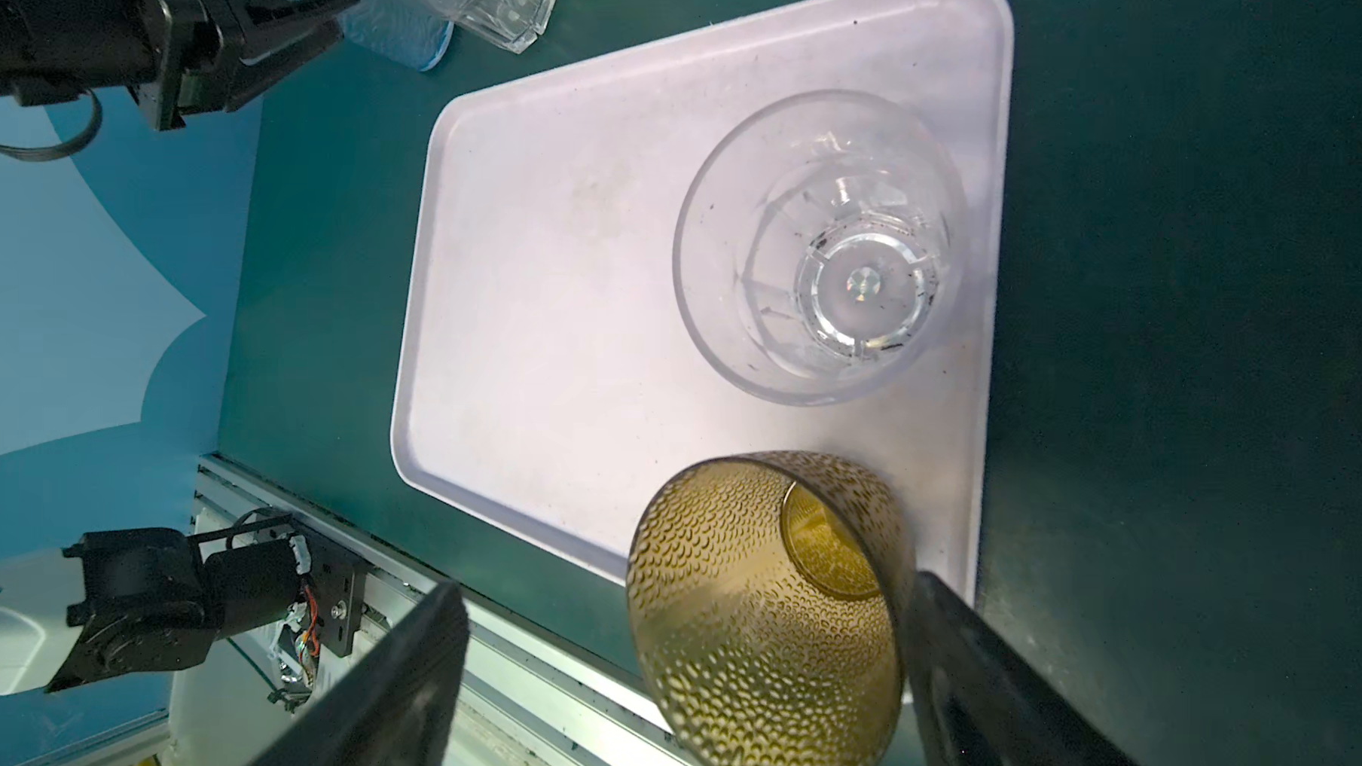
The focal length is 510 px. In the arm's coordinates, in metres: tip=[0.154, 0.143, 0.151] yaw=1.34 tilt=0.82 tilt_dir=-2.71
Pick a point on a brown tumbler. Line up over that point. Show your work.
Brown tumbler: at (768, 644)
Where the gripper would land: (855, 486)
Offset right in the image ≈ -0.020 m
Offset up in the image ≈ -0.045 m
Image right, in the arm's axes = (cos(yaw), sin(yaw)) = (cos(1.34), sin(1.34)) = (0.229, 0.973)
Image up, in the arm's axes = (-sin(yaw), cos(yaw)) = (-0.973, 0.229)
Move = offset right × image right + offset up × image up = -0.020 × (0.229, 0.973) + (-0.045) × (-0.973, 0.229) = (0.039, -0.030) m
Goal = tip + move = (0.154, 0.143) + (0.039, -0.030) = (0.193, 0.113) m
Length of the move = √(0.039² + (-0.030)²) = 0.049 m
Lined up to begin with (within 0.02 m)? 0.049 ≥ 0.02, so no
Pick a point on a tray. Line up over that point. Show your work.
Tray: at (557, 275)
Where the gripper would land: (855, 486)
Offset right in the image ≈ -0.175 m
Offset up in the image ≈ 0.107 m
Image right, in the arm's axes = (cos(yaw), sin(yaw)) = (cos(1.34), sin(1.34)) = (0.229, 0.973)
Image up, in the arm's axes = (-sin(yaw), cos(yaw)) = (-0.973, 0.229)
Move = offset right × image right + offset up × image up = -0.175 × (0.229, 0.973) + 0.107 × (-0.973, 0.229) = (-0.144, -0.146) m
Goal = tip + move = (0.154, 0.143) + (-0.144, -0.146) = (0.010, -0.003) m
Length of the move = √((-0.144)² + (-0.146)²) = 0.205 m
Lined up to begin with (within 0.02 m)? 0.205 ≥ 0.02, so no
